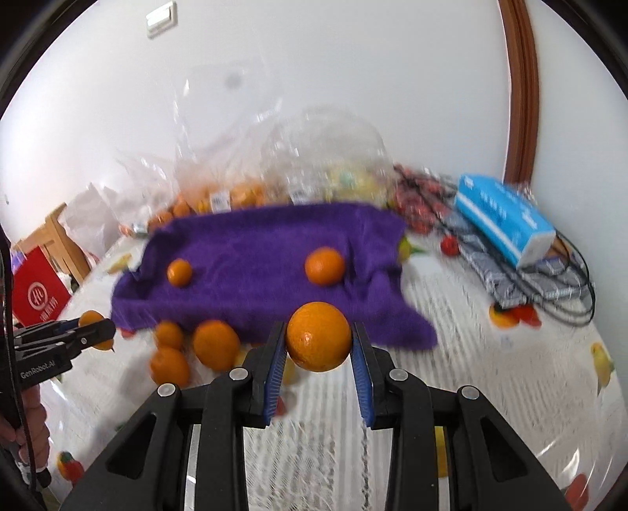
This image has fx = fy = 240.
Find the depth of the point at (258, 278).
That's 284 millimetres.
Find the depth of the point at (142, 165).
That's 312 millimetres.
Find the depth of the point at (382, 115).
That's 413 millimetres.
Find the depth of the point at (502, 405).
That's 134 millimetres.
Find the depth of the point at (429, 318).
That's 219 millimetres.
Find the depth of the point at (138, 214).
That's 389 millimetres.
